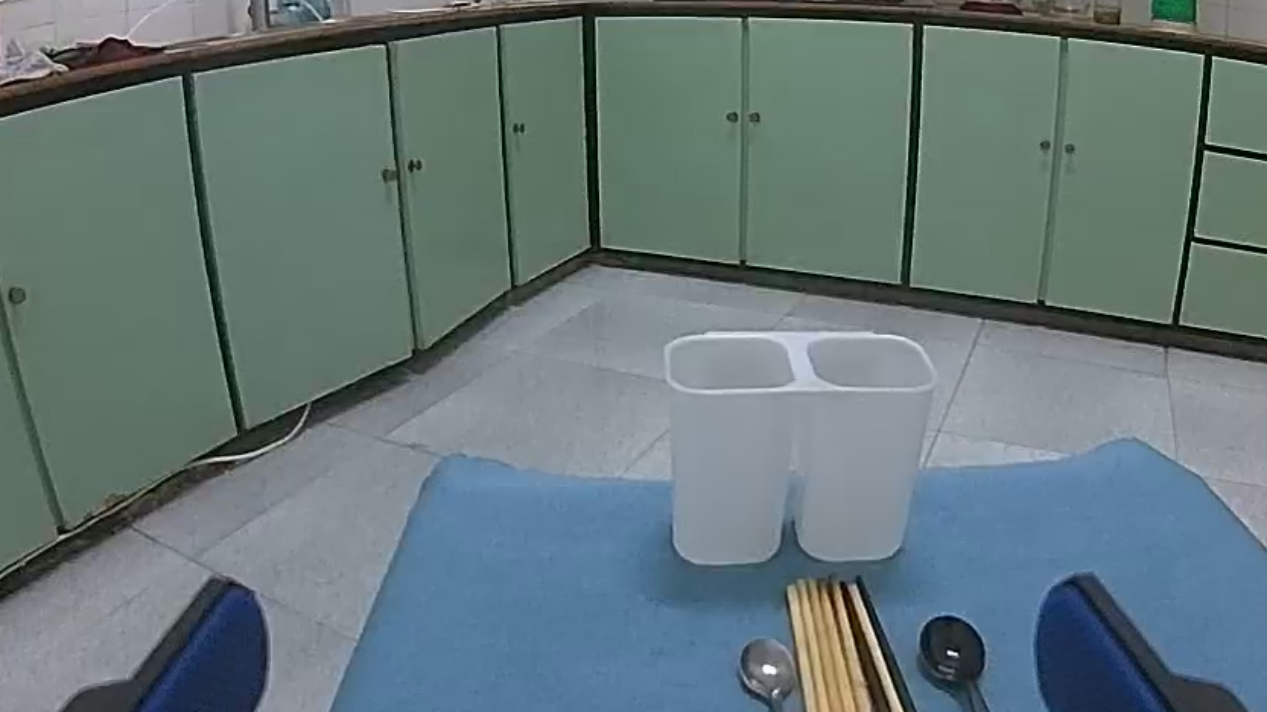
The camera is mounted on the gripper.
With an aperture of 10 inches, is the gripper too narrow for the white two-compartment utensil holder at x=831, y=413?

Nope

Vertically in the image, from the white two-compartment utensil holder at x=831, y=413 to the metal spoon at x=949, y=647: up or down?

Down

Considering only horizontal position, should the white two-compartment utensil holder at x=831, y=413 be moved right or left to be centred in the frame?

Left

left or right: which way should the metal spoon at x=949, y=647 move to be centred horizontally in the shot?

Left

